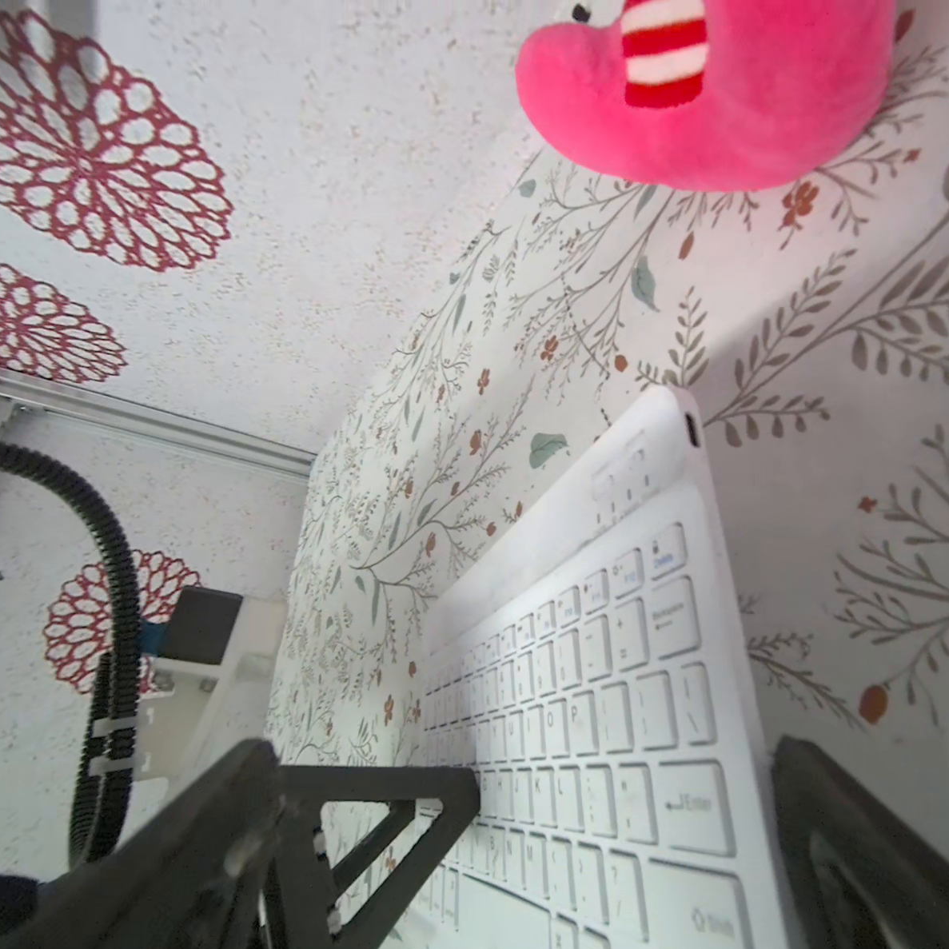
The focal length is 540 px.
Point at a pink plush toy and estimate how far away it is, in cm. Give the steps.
Position in the image: (714, 94)
Edges: (520, 95), (882, 95)
Apparent size = 882 − 520 = 362 px
True size ≈ 10.8 cm
Depth = focal length × true size ÷ apparent size = 540 × 10.8 ÷ 362 = 16.1 cm
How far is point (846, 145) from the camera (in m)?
0.157
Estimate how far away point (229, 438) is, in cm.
77.3
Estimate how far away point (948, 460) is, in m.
0.126
